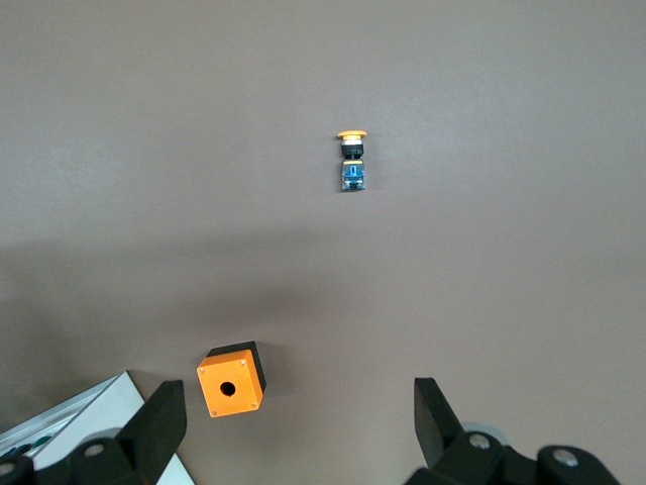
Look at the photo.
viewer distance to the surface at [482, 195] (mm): 550
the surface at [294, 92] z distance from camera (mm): 534
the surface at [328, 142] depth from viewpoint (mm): 544
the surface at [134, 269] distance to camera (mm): 583
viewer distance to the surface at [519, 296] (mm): 572
